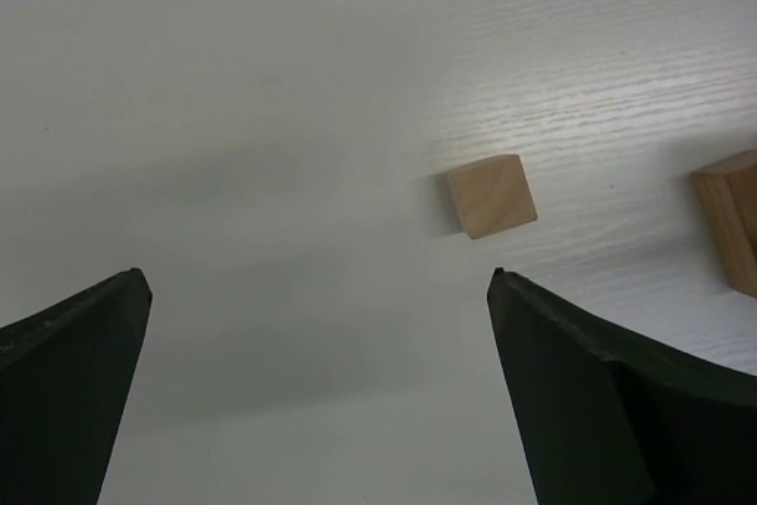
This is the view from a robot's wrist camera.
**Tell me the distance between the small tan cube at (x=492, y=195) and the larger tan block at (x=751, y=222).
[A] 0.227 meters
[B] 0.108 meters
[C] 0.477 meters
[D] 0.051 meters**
B

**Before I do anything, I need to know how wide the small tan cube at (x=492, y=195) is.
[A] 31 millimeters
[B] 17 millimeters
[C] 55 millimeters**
A

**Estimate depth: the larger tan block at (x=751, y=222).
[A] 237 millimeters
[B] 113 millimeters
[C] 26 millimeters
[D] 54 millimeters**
A

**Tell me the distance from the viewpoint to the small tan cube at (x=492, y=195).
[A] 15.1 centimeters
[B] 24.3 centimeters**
B

